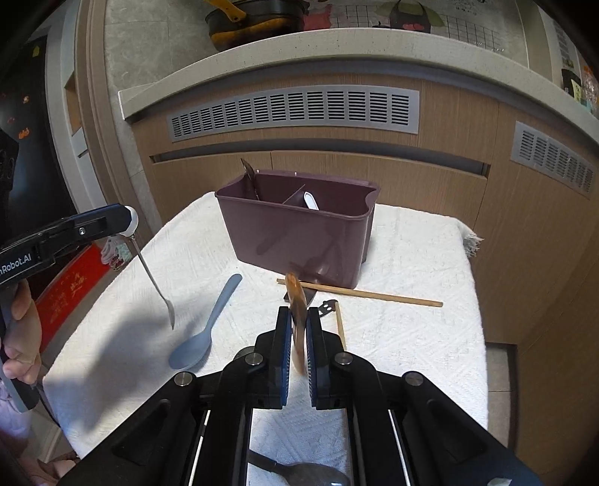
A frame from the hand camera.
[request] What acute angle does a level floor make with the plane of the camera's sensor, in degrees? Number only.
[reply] 53
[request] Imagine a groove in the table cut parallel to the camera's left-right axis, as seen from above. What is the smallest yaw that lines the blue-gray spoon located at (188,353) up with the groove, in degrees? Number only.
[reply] 69
